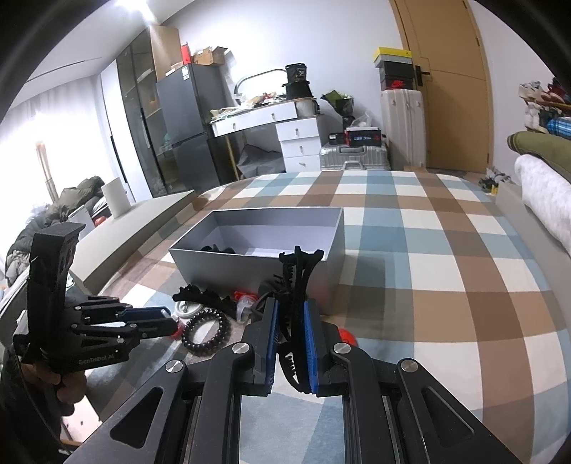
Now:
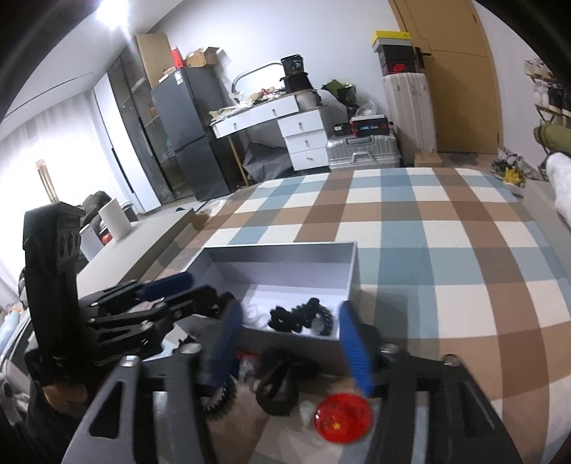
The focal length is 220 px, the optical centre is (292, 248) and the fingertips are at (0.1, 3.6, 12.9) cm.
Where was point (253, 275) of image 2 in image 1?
[251, 237]
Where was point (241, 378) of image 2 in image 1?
[238, 315]
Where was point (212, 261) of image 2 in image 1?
[216, 225]
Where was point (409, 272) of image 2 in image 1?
[386, 243]
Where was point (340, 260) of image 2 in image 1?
[327, 223]
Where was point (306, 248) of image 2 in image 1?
[299, 212]
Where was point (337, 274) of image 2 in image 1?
[324, 236]
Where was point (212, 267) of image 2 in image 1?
[215, 231]
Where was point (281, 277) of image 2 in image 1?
[275, 239]
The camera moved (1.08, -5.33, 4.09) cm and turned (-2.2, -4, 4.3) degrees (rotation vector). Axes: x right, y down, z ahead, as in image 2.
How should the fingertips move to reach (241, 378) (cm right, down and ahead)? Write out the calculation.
In image 1: (238, 315)
Lens distortion: too large to triangulate
Depth ≈ 16.6 cm
Right of the camera ≈ -4.5 cm
Down from the camera ≈ 11.5 cm
Offset = (right, down, depth) − fingertips = (-4.5, 11.5, 16.6) − (0.1, 3.6, 12.9) = (-4.6, 7.9, 3.7) cm
Is that point where the fingertips would close? no
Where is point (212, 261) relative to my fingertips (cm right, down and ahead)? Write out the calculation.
In image 1: (216, 225)
Lens distortion: small
Without the rotation = (216, 225) rotated by (2.2, 4, -4.3) degrees = (231, 222)
Shift in y = 222 − 261 = -39 px
Pixels from centre = 222 − 248 = -26 px
Depth = (focal length × move down − pixels from centre × move ahead) / shift = (220 × (-5.33) − (-26) × 4.09) / (-39) = (-1172.6 − (-106.34)) / (-39) = -1066.26 / (-39) = 27.3 cm
Right of the camera ≈ -10.3 cm
Down from the camera ≈ 1.7 cm
Offset = (right, down, depth) − fingertips = (-10.3, 1.7, 27.3) − (0.1, 3.6, 12.9) = (-10.4, -1.9, 14.4) cm
Is that point where the fingertips would close? no
